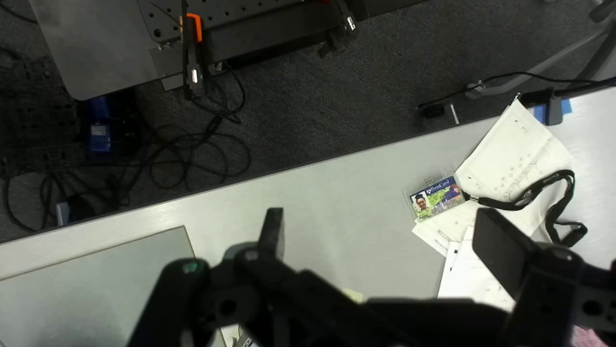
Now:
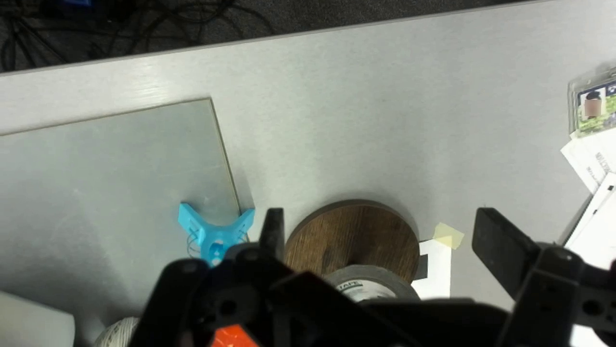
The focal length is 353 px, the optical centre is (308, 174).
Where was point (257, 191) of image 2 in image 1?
hidden
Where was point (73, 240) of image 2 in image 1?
[102, 323]
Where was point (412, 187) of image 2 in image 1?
[319, 265]
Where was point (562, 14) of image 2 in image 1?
[383, 156]
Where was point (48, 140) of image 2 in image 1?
[91, 261]
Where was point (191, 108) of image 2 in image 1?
[173, 233]
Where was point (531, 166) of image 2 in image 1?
[396, 242]
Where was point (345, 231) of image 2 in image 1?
hidden
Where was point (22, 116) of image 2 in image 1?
[77, 249]
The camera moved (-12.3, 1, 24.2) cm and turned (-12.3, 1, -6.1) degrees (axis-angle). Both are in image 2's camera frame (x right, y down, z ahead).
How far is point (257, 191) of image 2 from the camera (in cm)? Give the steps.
Same point in image 1: hidden, so can't triangulate
Estimated depth ~ 38.5 cm
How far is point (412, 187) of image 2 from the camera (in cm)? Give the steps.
Same point in image 1: (319, 265)
Lens distortion: small
Corrected for the turn = (319, 265) rotated by (12.3, -1, 6.1) degrees = (307, 188)
Disparity in x = 307 - 412 = -105 px
Pixels from centre = 307 - 308 = -1 px
Depth = (focal length * move right - pixels from centre * move ahead) / disparity = (353 * (-12.3) - (-1) * 24.2) / (-105) = (-4341.9 - (-24.2)) / (-105) = -4317.7 / (-105) = 41.1 cm
